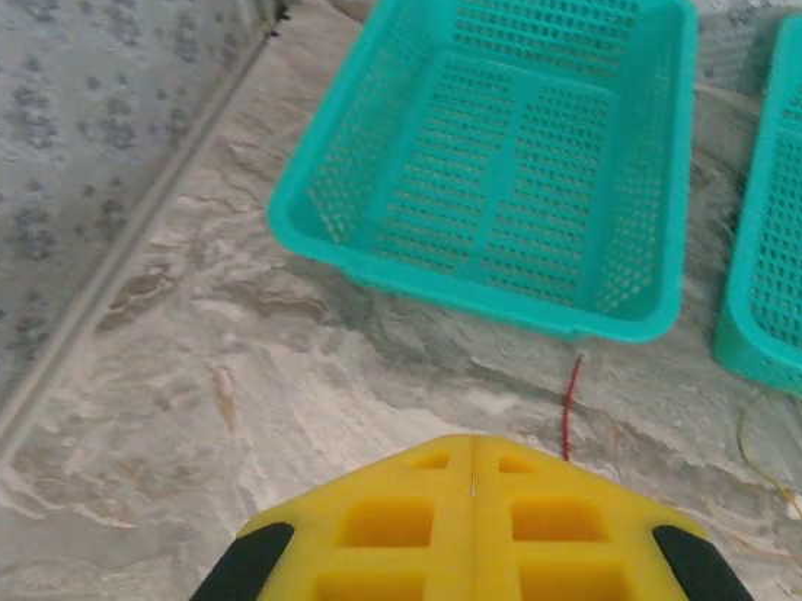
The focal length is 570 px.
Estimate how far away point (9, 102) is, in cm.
37.3
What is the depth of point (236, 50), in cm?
62.5
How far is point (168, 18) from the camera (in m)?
0.504
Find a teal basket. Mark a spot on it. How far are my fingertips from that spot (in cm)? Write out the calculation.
Where the fingertips would meet: at (472, 467), depth ~ 9.3 cm
Teal basket: at (491, 163), depth ~ 52.0 cm
Forward = object depth - fingertip depth = 52.0 - 9.3 = 42.7 cm
Right of the fingertips ~ 2.3 cm
Down from the fingertips ~ -11.6 cm
Straight-line distance = sqrt(forward**2 + right**2 + down**2) = sqrt(42.7**2 + 2.3**2 + (-11.6)**2) = 44.3 cm
